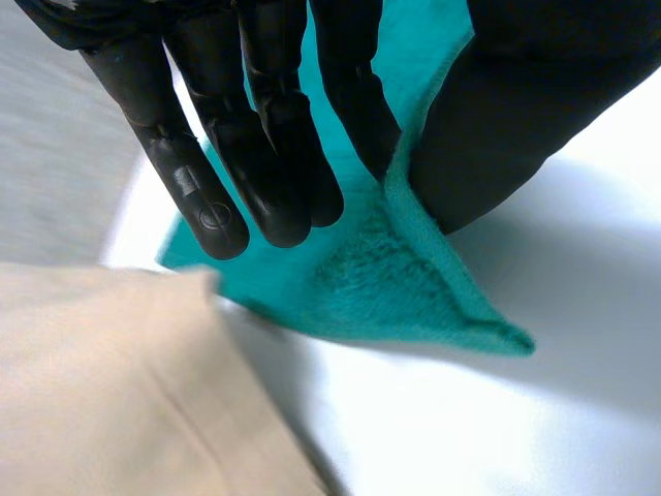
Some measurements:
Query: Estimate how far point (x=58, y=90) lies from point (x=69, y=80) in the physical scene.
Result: ~0.023 meters.
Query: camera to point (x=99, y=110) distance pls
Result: ~0.636 meters.
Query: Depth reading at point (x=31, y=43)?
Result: ~0.574 meters.
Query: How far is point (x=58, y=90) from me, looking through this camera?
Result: ~0.599 meters.
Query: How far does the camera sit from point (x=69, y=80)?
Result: ~0.606 meters.
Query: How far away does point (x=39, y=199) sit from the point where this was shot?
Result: ~0.599 meters.
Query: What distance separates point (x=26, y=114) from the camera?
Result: ~0.578 meters.
